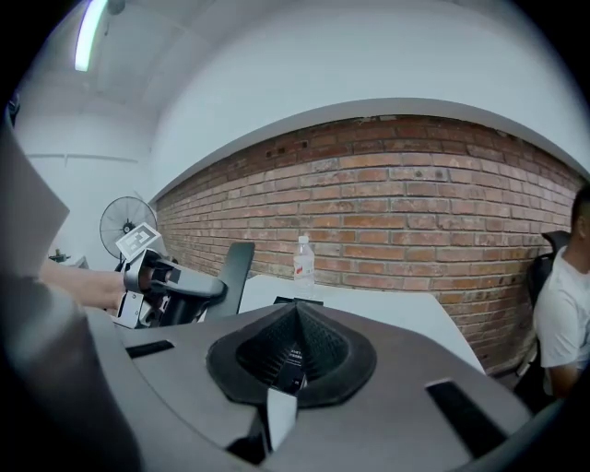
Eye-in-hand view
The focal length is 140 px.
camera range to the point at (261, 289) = 0.564 meters
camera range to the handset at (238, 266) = 0.203 meters
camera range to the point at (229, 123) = 0.574 meters
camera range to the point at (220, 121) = 0.603 meters
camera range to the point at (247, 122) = 0.521 meters
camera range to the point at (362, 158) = 0.474 meters
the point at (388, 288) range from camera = 0.472 meters
